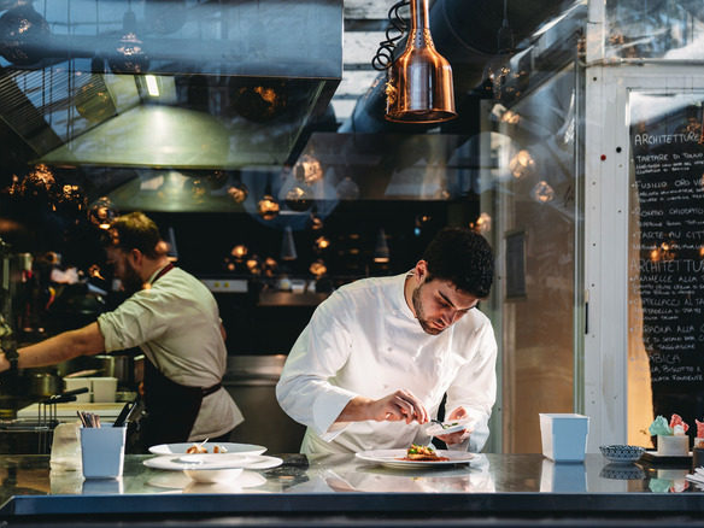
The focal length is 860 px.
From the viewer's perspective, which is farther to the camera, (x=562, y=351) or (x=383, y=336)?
(x=562, y=351)

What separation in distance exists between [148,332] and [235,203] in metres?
1.45

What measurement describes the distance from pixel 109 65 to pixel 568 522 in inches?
118

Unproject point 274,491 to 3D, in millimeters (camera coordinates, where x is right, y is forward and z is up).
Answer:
(-175, 1938, -513)

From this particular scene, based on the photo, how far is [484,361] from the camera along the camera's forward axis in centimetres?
300

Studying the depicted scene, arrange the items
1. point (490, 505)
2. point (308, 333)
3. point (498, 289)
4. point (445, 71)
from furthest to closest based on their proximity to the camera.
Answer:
1. point (498, 289)
2. point (308, 333)
3. point (445, 71)
4. point (490, 505)

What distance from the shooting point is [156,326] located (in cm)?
419

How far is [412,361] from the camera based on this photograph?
2.95 metres

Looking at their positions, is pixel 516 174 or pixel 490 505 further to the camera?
pixel 516 174

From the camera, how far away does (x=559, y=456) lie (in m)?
2.42

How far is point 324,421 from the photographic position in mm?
2549

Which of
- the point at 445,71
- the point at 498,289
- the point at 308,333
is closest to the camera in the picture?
the point at 445,71

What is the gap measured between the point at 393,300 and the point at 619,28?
1.91 metres

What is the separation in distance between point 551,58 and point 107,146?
2493mm

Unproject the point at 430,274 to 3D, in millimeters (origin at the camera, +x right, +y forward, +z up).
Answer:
(250, 2704, -32)

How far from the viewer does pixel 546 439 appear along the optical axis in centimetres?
248

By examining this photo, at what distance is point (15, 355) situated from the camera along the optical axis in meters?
4.40

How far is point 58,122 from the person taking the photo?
14.8 ft

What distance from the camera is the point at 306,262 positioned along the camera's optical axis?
18.0ft

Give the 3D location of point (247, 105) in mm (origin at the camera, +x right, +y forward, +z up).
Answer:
(-592, 4891, 902)

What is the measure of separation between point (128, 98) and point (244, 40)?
54.2 inches

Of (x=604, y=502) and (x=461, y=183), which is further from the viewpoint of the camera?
(x=461, y=183)

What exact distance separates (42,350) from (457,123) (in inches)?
108
